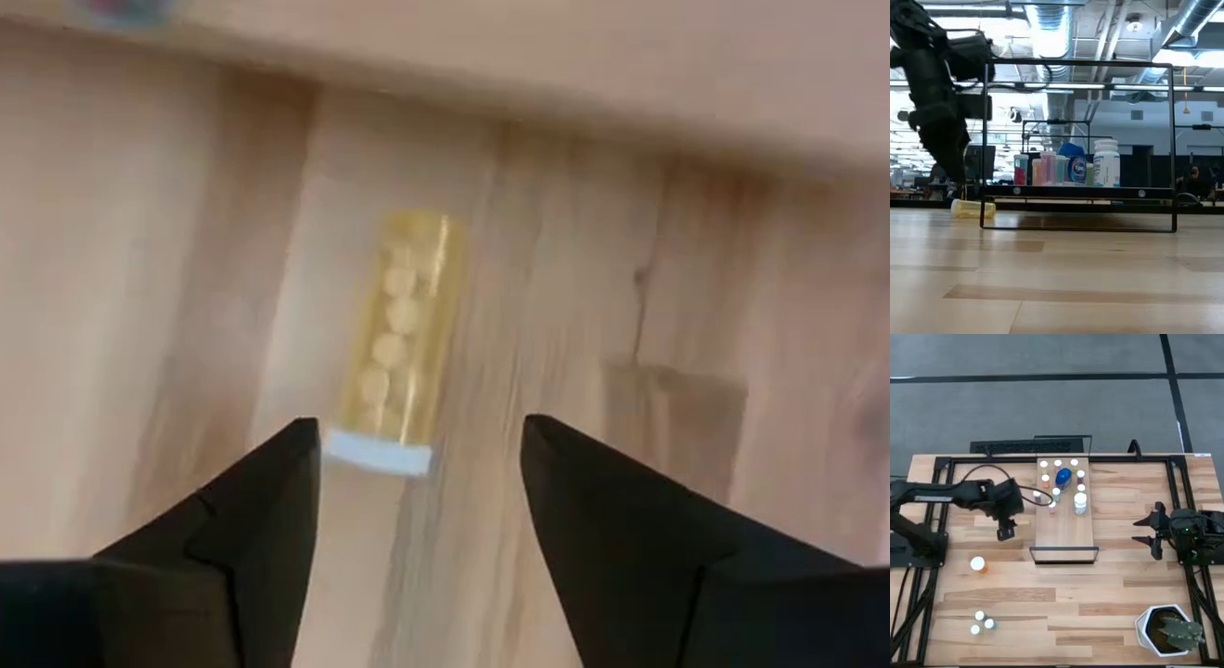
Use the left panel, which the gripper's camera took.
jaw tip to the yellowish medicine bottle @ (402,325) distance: 2.3 in
